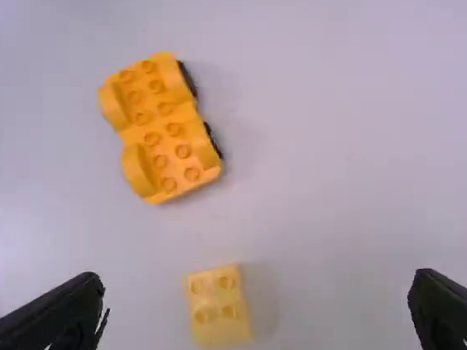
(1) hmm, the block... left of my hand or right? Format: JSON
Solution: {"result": "left"}
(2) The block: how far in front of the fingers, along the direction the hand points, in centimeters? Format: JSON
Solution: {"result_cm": 6.4}
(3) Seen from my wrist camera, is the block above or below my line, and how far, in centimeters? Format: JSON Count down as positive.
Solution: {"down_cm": 8.0}
